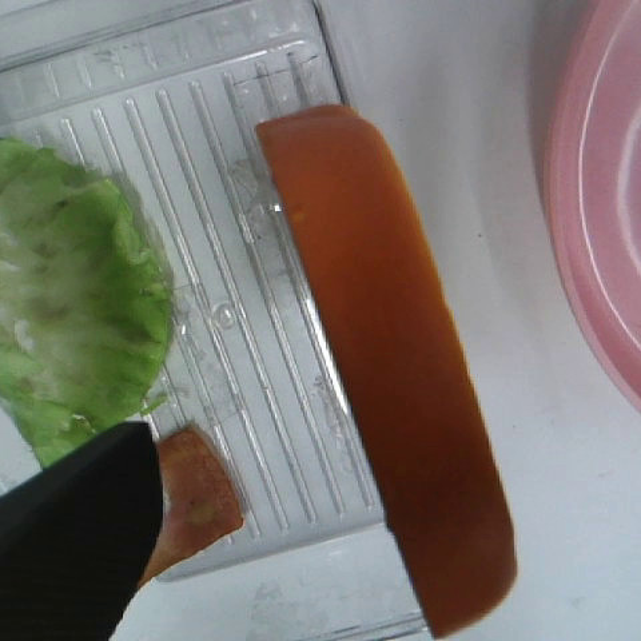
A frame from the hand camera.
[INFO] lateral correction for the green lettuce leaf at (70, 334) (cm): left: 11
[INFO] camera range to the green lettuce leaf at (70, 334) (cm): 22
